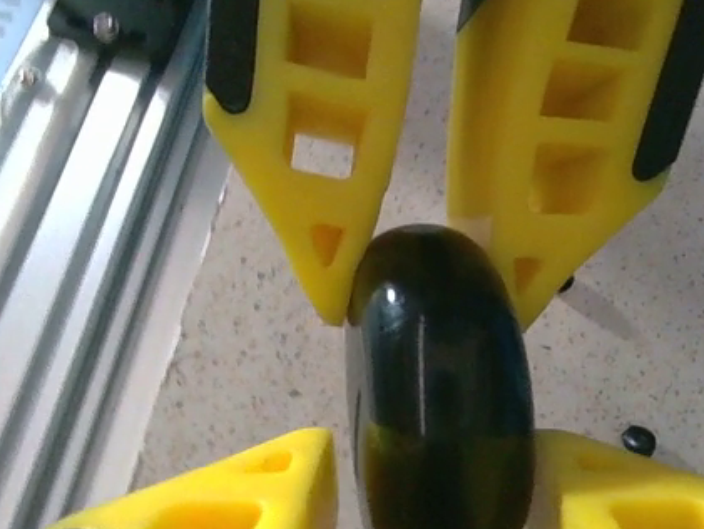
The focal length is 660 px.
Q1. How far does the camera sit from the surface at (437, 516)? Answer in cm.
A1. approx. 7.7 centimeters

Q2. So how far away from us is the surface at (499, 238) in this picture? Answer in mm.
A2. approx. 92 millimeters

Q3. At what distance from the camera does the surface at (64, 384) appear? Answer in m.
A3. approx. 0.327 meters

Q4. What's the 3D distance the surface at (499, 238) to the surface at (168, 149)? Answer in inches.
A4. approx. 12.3 inches

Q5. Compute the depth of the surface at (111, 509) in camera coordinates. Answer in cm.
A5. approx. 7.3 centimeters

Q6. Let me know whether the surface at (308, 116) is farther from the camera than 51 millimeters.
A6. yes

